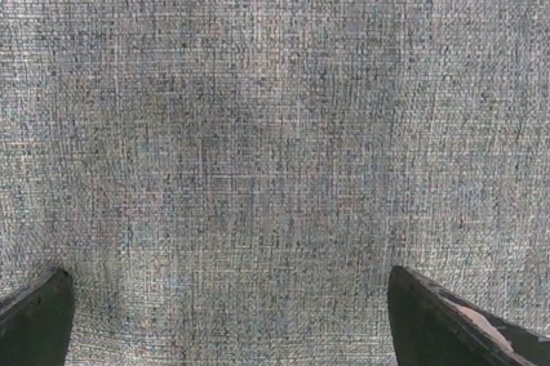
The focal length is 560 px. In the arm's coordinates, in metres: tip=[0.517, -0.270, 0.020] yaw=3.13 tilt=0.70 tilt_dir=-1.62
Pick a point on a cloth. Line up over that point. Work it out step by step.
Cloth: at (220, 105)
Where the gripper would land: (227, 279)
Gap right in the image ≈ -0.002 m
Gap up in the image ≈ 0.047 m
Image right, in the arm's axes = (cos(yaw), sin(yaw)) = (cos(3.13), sin(3.13)) = (-1.000, 0.012)
Image up, in the arm's axes = (-sin(yaw), cos(yaw)) = (-0.012, -1.000)
Move = gap right × image right + gap up × image up = -0.002 × (-1.000, 0.012) + 0.047 × (-0.012, -1.000) = (0.001, -0.047) m
Goal = tip + move = (0.517, -0.270) + (0.001, -0.047) = (0.518, -0.317) m
Length of the move = √(0.001² + (-0.047)²) = 0.047 m
Lined up already (within 0.02 m)? 0.047 ≥ 0.02, so no
